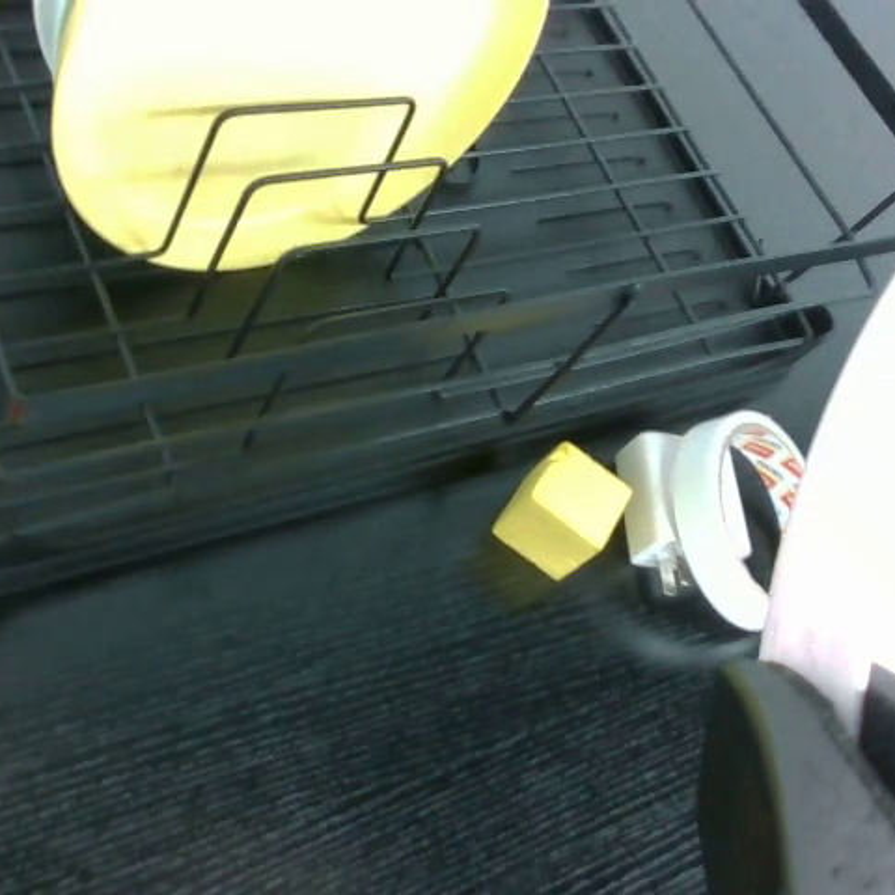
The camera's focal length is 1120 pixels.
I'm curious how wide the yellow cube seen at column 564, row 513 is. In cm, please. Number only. 4.1
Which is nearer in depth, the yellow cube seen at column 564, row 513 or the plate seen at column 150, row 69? plate
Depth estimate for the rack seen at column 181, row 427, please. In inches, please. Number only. 17.3
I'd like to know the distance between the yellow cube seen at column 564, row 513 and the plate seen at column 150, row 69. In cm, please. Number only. 23.4
